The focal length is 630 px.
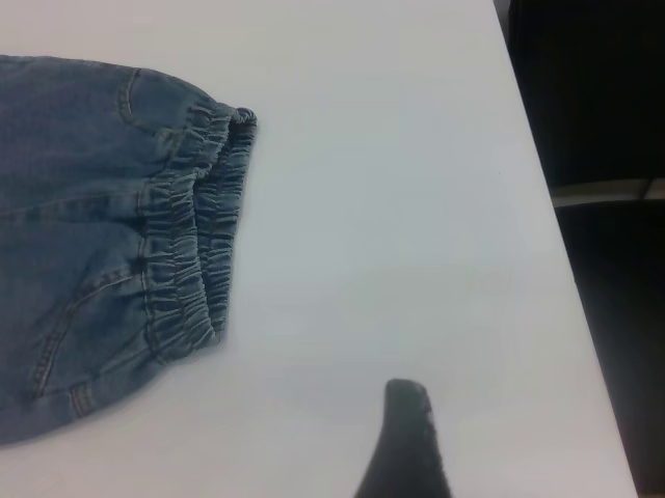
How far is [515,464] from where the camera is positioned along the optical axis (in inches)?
15.17

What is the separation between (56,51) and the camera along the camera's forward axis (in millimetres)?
610

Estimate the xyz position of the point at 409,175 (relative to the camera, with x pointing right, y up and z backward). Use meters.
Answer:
(0.067, 0.064, -0.510)

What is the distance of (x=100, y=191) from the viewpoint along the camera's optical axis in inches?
19.36

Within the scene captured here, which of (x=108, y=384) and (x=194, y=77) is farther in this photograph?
(x=194, y=77)

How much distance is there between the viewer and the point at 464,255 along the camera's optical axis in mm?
467

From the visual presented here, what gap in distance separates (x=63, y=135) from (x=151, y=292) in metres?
0.179

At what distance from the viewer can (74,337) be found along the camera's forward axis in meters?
0.434

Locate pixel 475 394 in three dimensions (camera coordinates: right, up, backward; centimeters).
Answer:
(9.6, -9.1, -40.9)

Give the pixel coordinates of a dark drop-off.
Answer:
(602,259)

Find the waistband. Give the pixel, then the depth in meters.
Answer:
(191, 244), 0.464 meters

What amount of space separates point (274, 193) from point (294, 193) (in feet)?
0.052

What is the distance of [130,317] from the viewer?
43.6cm

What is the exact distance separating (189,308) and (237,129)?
0.557 feet

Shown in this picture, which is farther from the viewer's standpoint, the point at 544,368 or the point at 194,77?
the point at 194,77

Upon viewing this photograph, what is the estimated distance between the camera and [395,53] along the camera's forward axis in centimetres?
59.1

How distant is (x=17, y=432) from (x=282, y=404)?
16.7 centimetres

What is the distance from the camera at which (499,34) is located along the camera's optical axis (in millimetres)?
599
